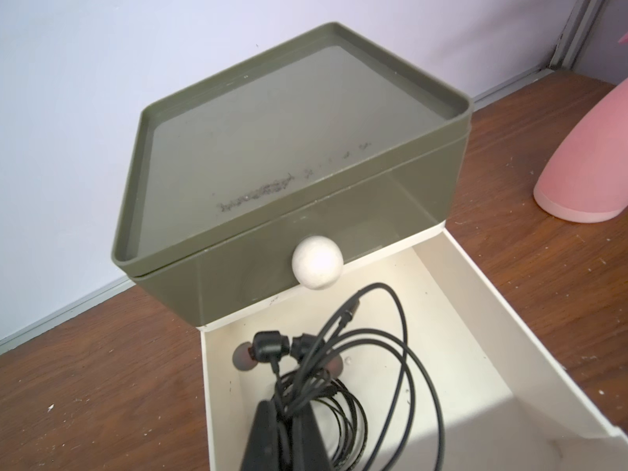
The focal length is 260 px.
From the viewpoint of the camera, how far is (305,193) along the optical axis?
12.7 centimetres

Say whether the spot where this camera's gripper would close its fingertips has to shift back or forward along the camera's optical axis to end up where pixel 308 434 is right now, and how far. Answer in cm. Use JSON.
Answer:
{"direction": "back", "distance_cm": 2.0}

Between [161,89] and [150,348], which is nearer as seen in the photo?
[161,89]

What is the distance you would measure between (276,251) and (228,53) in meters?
0.280

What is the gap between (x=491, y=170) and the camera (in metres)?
0.407

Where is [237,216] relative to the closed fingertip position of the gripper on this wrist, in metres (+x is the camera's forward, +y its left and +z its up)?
(0.031, 0.028, 0.065)

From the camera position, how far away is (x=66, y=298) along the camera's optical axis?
41.6cm

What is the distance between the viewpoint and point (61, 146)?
29.8 cm

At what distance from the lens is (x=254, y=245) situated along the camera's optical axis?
0.452 ft

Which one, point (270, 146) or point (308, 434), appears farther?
point (270, 146)

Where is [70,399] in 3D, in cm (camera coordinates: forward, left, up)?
(31.0, 32.4, -20.3)

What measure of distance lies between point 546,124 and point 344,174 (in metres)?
0.486

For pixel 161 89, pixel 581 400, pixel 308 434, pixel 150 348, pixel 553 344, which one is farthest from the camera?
pixel 150 348

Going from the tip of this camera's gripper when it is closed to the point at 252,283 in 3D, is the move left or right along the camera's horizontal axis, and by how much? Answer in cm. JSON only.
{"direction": "left", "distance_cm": 3.1}

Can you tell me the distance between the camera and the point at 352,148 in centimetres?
15.5

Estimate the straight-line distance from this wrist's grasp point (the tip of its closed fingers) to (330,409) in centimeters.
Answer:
11.1

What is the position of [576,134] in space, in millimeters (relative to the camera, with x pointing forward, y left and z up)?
(313, -276, 99)

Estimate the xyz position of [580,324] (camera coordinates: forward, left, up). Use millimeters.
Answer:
(270, -254, -81)

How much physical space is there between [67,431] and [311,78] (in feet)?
1.513

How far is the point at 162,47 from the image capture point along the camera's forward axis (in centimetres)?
28.8

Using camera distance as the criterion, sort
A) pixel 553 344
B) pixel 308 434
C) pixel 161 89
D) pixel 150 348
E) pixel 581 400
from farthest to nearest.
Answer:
pixel 150 348 > pixel 161 89 > pixel 553 344 > pixel 581 400 > pixel 308 434

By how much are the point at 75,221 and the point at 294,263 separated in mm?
390

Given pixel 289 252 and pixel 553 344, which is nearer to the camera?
pixel 289 252

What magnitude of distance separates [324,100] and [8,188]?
1.293 feet

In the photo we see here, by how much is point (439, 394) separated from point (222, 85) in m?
0.301

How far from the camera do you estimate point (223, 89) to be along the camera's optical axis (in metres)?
0.250

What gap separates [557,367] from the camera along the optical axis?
0.140 m
